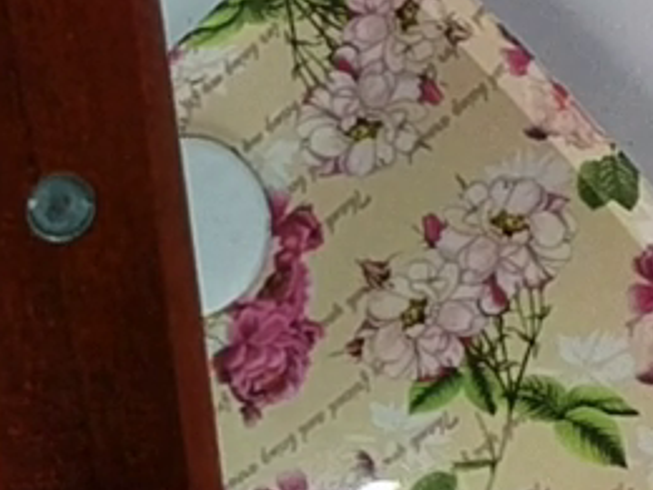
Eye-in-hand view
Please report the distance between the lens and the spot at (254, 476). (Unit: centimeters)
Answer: Roughly 25.9 cm.
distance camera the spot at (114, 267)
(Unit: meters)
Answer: Roughly 0.081 m.
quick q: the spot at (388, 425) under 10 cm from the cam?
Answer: No.
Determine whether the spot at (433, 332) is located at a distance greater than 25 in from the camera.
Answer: No.
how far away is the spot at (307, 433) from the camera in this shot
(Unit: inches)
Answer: Roughly 10.2 in.
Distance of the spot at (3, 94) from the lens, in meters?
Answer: Roughly 0.082 m.
